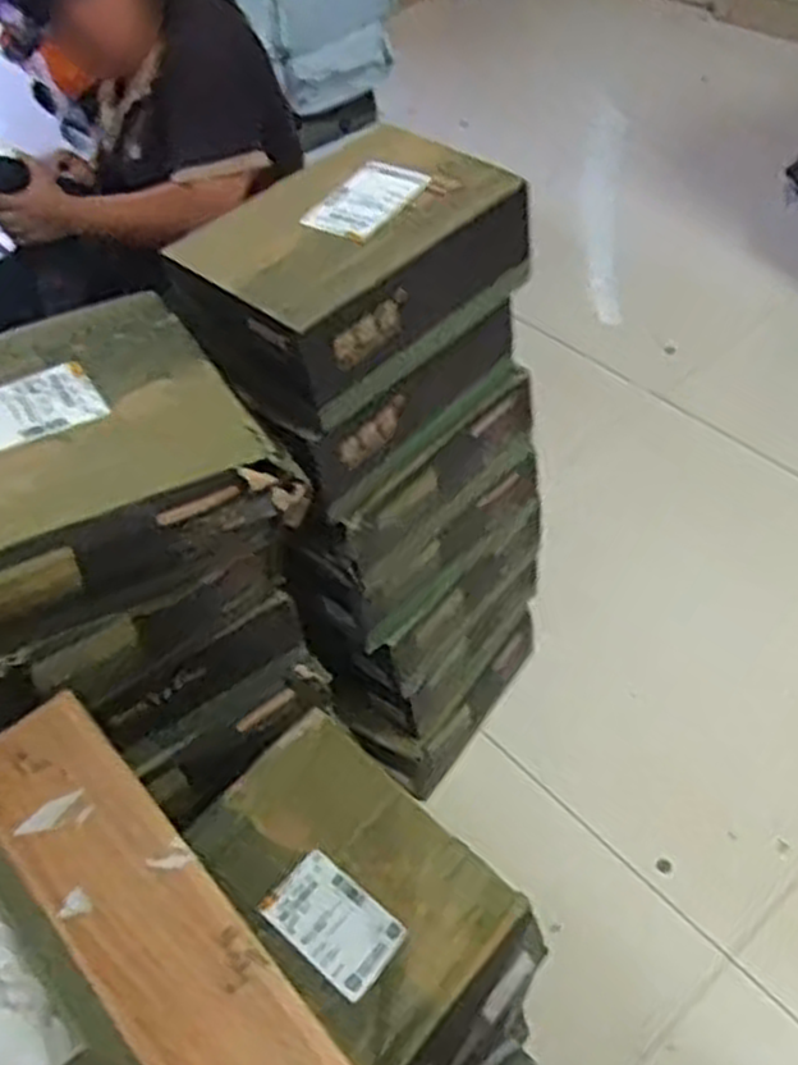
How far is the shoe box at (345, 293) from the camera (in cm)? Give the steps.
Opposite edges: (226, 381), (513, 172)
Physical size: about 36.6 cm
Size in pixels = sqrt((513 - 226)^2 + (381 - 172)^2) = 355 px
Focal length: about 980 px
Distance from the camera = focal length * physical size / size in pixels = 980 * 36.6 / 355 = 101.0 cm
